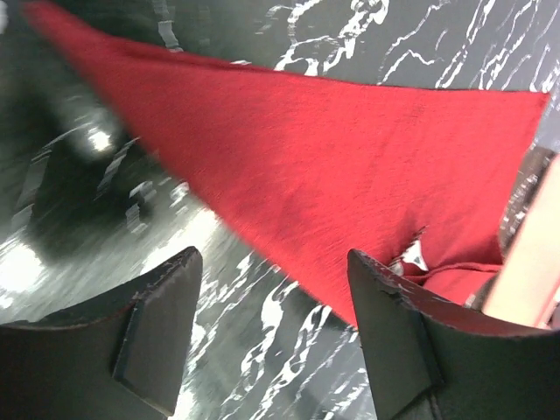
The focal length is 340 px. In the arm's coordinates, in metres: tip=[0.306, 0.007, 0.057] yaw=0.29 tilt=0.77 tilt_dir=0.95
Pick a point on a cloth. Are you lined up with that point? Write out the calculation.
Cloth: pixel (319, 168)
Where the gripper would land if lowered straight down: (224, 220)
Gap right in the image ≈ 0.067 m
Gap up in the image ≈ 0.017 m
Image right, in the arm's axes = (cos(yaw), sin(yaw)) = (cos(0.29), sin(0.29)) = (0.958, 0.286)
Image up, in the arm's axes = (-sin(yaw), cos(yaw)) = (-0.286, 0.958)
Move = gap right × image right + gap up × image up = 0.067 × (0.958, 0.286) + 0.017 × (-0.286, 0.958) = (0.059, 0.035) m
New position = tip + move = (0.306, 0.007) + (0.059, 0.035) = (0.365, 0.042) m
Length of the move = √(0.059² + 0.035²) = 0.069 m
Lined up (within 0.02 m)? 0.069 ≥ 0.02, so no
